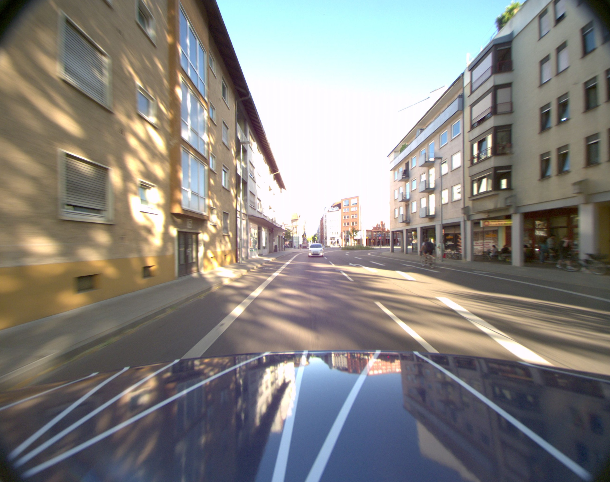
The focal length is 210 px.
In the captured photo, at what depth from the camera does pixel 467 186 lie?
17535mm

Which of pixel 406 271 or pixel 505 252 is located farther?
pixel 505 252

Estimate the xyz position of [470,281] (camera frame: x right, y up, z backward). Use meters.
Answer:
(7.15, -1.67, -9.33)

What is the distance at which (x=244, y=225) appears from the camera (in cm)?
1818

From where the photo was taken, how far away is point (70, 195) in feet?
15.8

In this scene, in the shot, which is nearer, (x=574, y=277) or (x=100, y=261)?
(x=100, y=261)

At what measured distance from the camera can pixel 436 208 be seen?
71.8ft

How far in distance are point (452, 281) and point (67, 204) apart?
42.3ft

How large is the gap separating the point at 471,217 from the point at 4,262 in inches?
909

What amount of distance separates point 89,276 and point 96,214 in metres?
1.53

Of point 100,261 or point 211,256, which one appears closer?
point 100,261

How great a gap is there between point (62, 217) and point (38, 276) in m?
1.33

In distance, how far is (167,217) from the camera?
314 inches

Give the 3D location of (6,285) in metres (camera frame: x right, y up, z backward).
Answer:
(-5.20, -0.72, -3.71)

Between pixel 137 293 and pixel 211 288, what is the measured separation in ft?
6.96

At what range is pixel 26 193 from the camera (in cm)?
399

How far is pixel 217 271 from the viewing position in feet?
39.2

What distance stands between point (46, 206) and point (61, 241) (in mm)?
730

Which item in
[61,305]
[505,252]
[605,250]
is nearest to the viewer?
[61,305]

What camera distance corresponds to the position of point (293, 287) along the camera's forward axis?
8.04 metres

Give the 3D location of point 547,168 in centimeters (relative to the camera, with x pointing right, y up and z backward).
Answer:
(1568, 484, -1389)

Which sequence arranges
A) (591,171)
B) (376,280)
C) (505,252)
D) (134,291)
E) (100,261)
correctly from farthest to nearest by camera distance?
(505,252), (591,171), (376,280), (134,291), (100,261)

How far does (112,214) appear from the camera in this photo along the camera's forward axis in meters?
5.75
